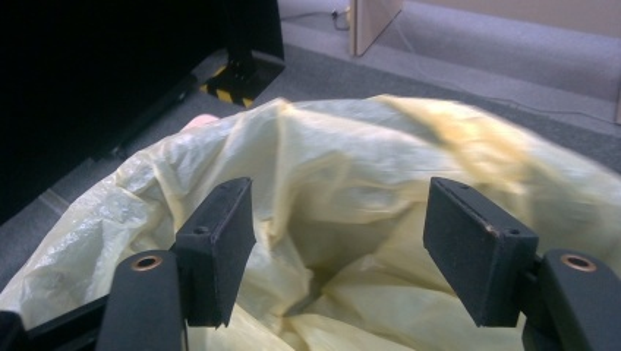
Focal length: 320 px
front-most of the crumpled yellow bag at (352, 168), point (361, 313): the crumpled yellow bag at (352, 168)
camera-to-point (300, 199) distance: 0.180 m
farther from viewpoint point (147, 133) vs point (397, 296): point (147, 133)
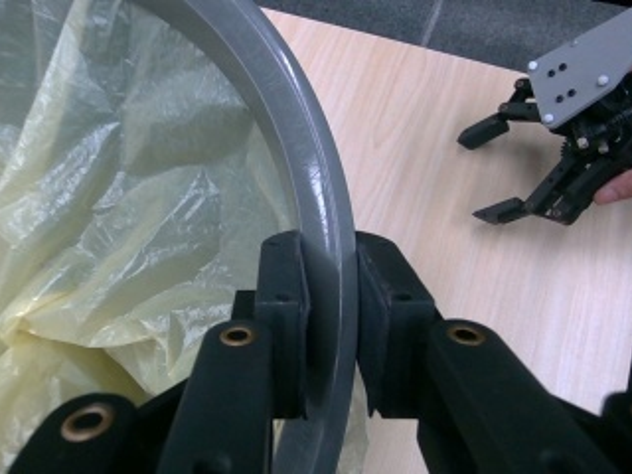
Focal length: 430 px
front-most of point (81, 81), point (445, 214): point (81, 81)
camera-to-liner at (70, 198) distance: 0.154 m
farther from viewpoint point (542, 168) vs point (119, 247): point (542, 168)
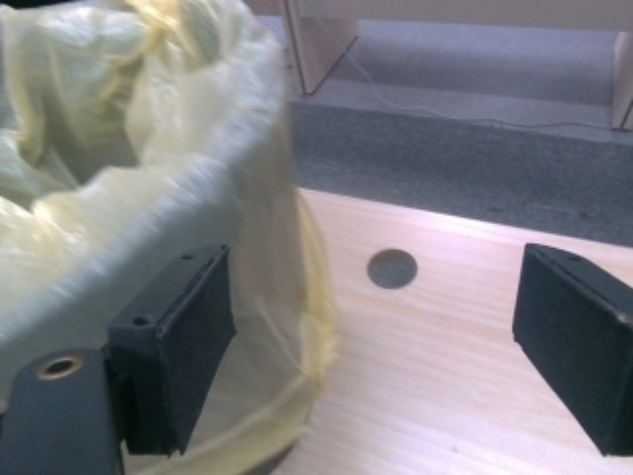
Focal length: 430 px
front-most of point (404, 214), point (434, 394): point (434, 394)
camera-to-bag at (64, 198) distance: 0.204 m
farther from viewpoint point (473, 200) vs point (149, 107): point (473, 200)
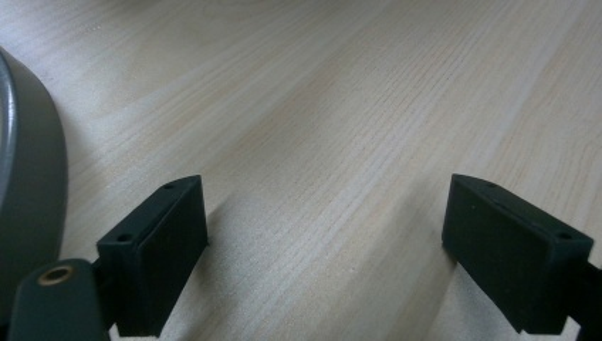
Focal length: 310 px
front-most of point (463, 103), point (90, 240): point (90, 240)
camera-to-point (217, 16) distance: 0.160 m
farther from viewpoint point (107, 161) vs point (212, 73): point (212, 73)
